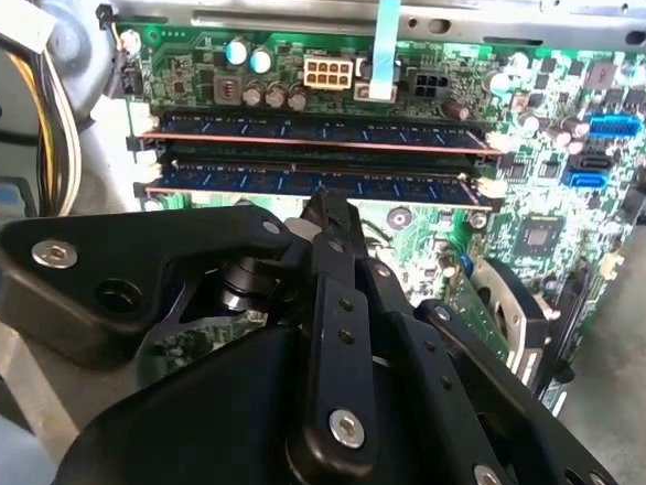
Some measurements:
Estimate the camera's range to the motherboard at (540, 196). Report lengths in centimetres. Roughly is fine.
21 centimetres.

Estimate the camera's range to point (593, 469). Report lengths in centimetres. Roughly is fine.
8 centimetres.

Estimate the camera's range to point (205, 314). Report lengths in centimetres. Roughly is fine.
10 centimetres.

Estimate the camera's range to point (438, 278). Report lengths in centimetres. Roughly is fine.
23 centimetres.

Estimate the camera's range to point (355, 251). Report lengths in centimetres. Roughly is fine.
13 centimetres.

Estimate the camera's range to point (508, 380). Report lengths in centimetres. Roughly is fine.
10 centimetres.

